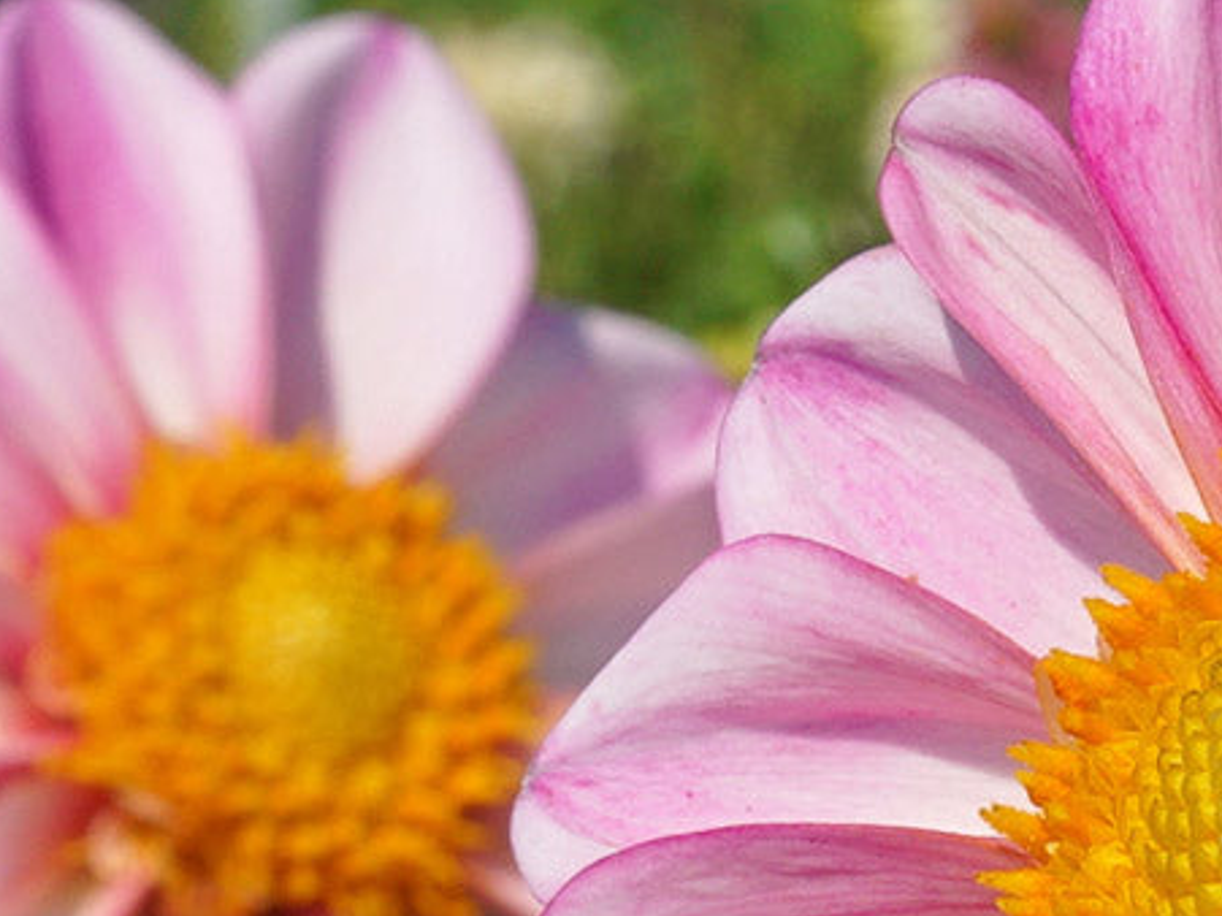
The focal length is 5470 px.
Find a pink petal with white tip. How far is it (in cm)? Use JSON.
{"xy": [380, 234], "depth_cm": 36.9}
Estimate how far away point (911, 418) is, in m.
0.264
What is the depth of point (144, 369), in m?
0.369
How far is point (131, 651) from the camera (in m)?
0.361
